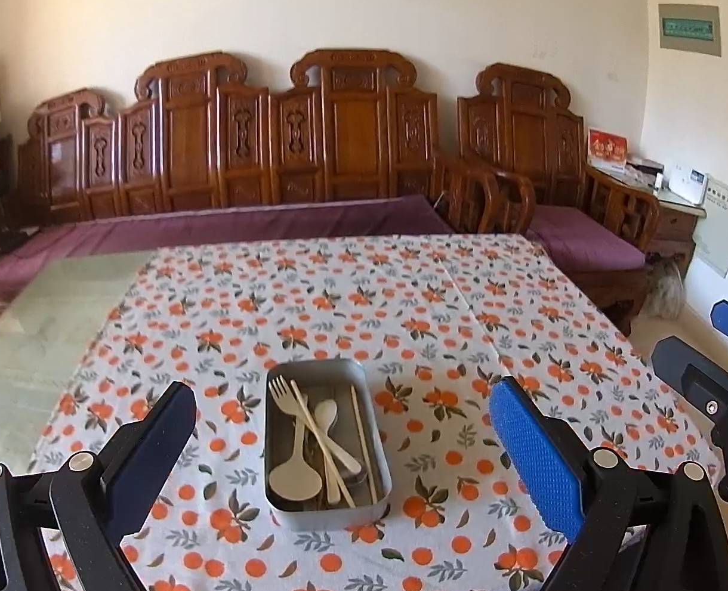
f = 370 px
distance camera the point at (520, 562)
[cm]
Depth: 27.8 cm.

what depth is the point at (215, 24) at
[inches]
Its depth is about 44.6 in.

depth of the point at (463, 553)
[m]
Close to 0.296 m.

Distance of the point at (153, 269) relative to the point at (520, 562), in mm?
It comes to 868 mm.

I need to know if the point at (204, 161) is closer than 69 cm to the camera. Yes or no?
no

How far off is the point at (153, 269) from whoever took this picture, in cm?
It's about 74.9 cm away.

